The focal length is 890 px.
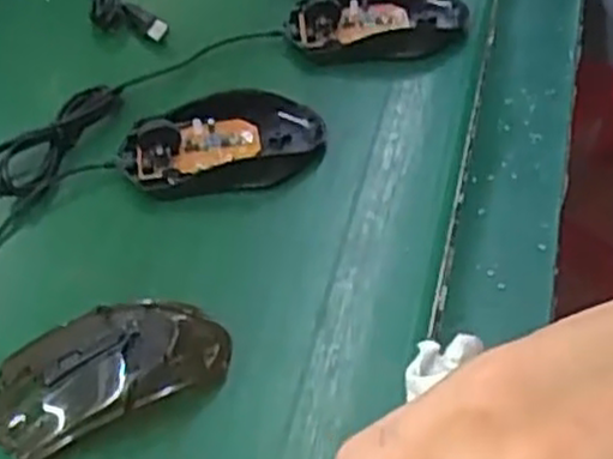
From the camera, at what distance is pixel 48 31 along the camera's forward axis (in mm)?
643

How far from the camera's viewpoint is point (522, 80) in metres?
0.530

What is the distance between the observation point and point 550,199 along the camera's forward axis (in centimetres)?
47.1

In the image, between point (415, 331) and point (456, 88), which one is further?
point (456, 88)

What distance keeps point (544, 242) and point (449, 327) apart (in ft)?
0.236

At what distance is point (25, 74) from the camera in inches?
25.62

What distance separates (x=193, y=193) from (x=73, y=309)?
92 mm

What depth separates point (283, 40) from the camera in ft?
1.867

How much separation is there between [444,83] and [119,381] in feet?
0.922

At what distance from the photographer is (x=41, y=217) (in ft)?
1.598

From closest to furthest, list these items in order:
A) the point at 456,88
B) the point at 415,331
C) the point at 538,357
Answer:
1. the point at 538,357
2. the point at 415,331
3. the point at 456,88

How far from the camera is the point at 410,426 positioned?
7.30 inches

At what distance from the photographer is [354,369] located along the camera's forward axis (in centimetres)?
41.0

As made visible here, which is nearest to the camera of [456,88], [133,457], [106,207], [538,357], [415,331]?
[538,357]

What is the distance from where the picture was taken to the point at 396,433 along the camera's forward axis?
0.187 meters

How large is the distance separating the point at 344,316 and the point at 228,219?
8.9cm

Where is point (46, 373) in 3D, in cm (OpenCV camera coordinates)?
(-11.7, 6.5, 39.6)

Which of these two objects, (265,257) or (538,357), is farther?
(265,257)

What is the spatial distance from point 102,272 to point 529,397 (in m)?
0.331

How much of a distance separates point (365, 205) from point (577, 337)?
302 millimetres

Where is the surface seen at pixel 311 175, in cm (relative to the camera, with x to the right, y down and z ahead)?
(0.3, -3.0, 49.1)

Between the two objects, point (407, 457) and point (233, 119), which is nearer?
point (407, 457)

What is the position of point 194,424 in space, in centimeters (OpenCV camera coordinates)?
(-5.1, 8.8, 40.1)
